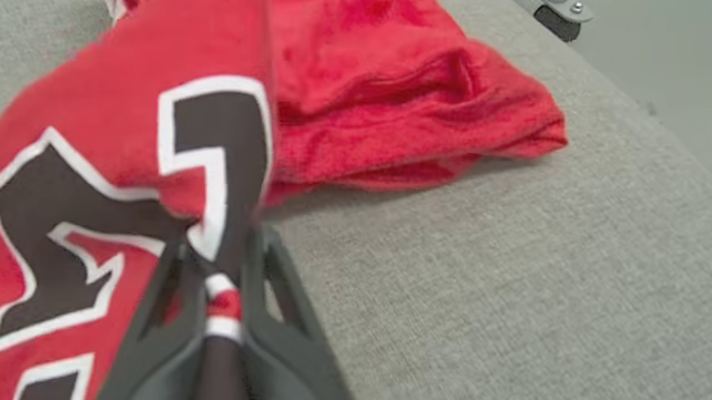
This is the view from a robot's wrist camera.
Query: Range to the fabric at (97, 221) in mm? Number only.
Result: 108
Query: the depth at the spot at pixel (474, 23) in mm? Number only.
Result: 356
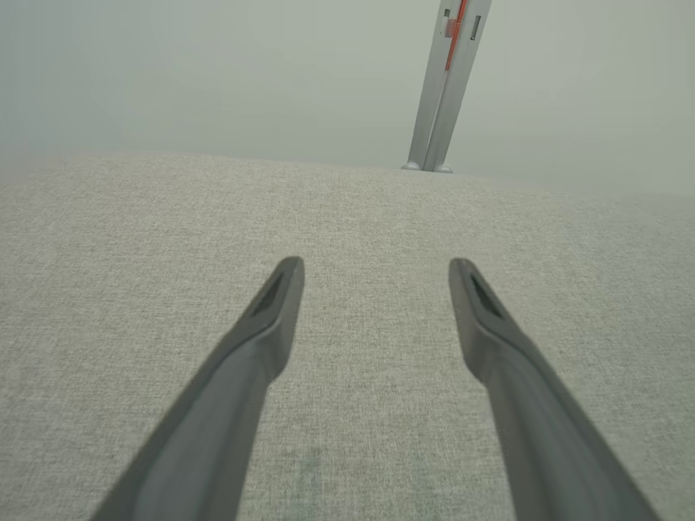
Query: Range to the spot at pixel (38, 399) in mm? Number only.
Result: 176
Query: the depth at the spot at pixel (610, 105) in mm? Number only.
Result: 639
